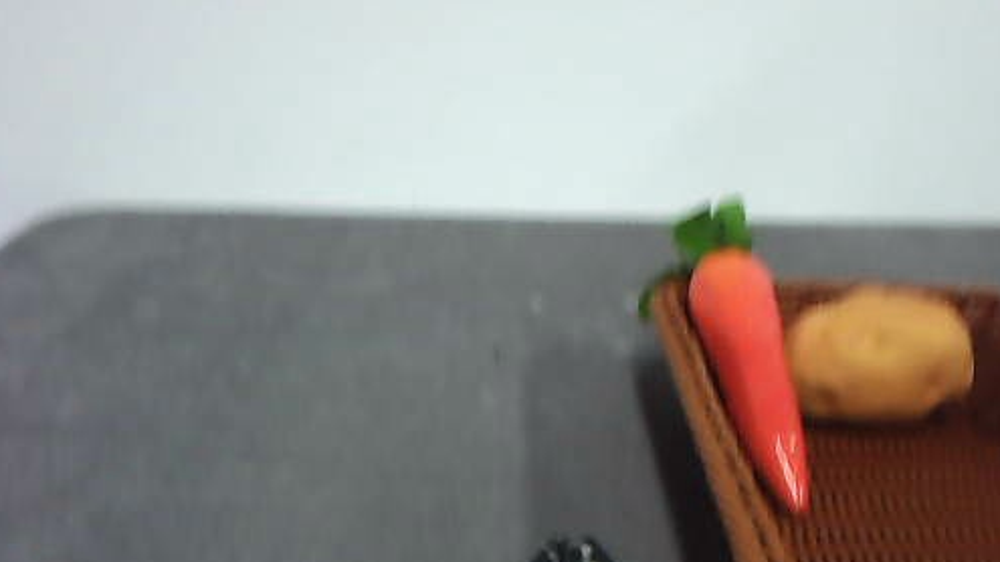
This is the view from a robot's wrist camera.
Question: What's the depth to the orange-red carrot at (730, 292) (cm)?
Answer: roughly 42.9 centimeters

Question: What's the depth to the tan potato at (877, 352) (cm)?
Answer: roughly 41.2 centimeters

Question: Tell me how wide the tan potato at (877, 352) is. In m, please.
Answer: roughly 0.083 meters

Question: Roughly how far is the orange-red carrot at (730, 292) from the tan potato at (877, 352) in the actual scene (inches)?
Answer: roughly 2.8 inches

